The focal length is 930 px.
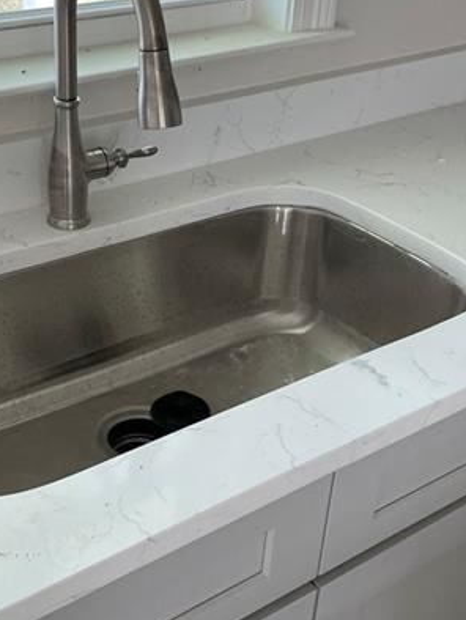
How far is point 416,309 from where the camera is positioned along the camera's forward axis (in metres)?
1.22

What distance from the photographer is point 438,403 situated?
90 cm

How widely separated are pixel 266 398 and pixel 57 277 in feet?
1.29

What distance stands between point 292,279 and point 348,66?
37cm

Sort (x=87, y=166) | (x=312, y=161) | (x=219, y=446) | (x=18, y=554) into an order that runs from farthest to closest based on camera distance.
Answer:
(x=312, y=161) → (x=87, y=166) → (x=219, y=446) → (x=18, y=554)

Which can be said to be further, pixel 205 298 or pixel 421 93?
pixel 421 93

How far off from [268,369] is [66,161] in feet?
1.32

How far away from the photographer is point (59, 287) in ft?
3.83

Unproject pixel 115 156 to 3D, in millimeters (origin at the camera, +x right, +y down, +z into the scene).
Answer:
(-148, -194, 1170)

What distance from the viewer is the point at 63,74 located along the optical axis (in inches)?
41.3

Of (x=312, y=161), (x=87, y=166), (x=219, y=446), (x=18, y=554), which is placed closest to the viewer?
(x=18, y=554)

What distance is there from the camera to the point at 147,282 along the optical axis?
1.25 meters

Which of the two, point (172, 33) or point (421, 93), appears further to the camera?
point (421, 93)

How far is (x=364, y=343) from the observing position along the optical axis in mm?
1318

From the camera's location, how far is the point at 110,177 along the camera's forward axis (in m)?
1.26

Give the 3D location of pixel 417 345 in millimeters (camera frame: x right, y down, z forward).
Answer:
(191, 36, 983)

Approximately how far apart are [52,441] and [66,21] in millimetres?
499

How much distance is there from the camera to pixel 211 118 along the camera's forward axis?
52.2 inches

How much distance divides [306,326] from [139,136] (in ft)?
1.19

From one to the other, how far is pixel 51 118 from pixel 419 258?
0.50 m

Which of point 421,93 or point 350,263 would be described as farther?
point 421,93

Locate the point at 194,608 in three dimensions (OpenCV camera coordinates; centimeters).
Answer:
(-4, 27, 85)

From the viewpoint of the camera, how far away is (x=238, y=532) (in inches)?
33.1
